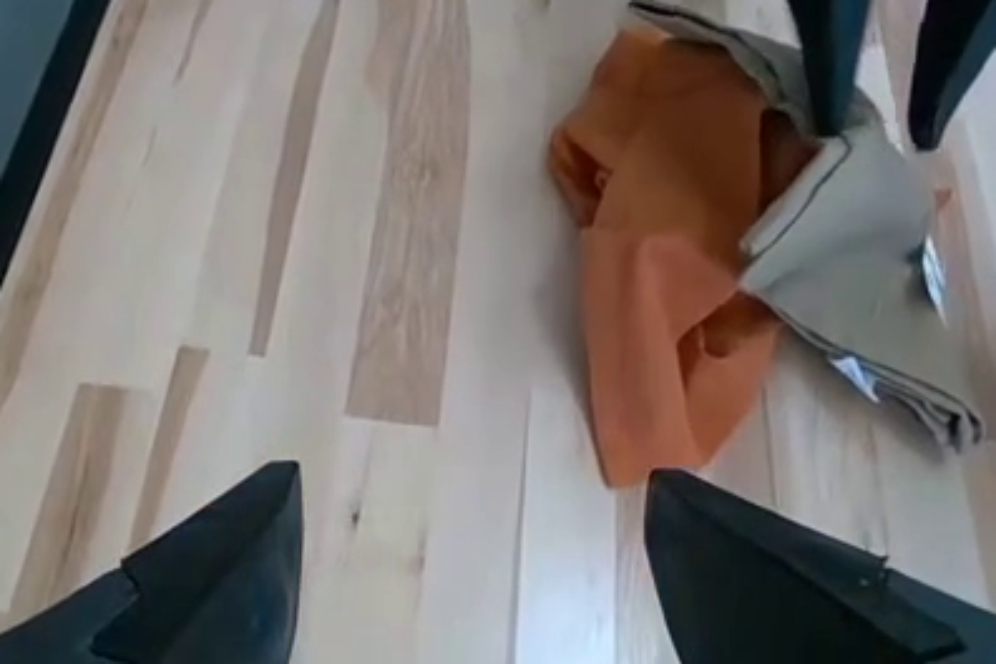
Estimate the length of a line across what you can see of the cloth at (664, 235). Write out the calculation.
Real size ~ 23.5 cm
Edge pixels: (616, 485), (702, 43)
Size in pixels = sqrt((702 - 616)**2 + (485 - 43)**2) = 450 px
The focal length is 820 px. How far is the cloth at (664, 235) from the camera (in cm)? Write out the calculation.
Depth = focal length * real size / size in pixels = 820 * 23.5 / 450 = 42.8 cm
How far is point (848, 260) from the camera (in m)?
0.404
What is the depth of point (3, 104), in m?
0.478
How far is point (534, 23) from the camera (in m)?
0.522
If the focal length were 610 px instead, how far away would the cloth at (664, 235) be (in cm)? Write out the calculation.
Depth = focal length * real size / size in pixels = 610 * 23.5 / 450 = 31.9 cm
